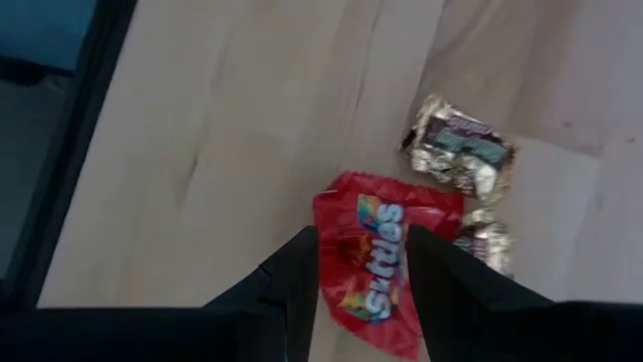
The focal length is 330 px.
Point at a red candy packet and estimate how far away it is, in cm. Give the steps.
Position in the image: (374, 263)
Edge pixels: (348, 330), (397, 180)
Span in pixels = √((397 - 348)² + (330 - 180)²) = 158 px
Physical span ≈ 6.9 cm
Distance = focal length · physical span / span in pixels = 330 · 6.9 / 158 = 14.4 cm
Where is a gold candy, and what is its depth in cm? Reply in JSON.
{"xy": [459, 146], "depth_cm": 14.4}
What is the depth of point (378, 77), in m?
0.156
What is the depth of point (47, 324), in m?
0.036
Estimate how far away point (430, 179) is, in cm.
15.3
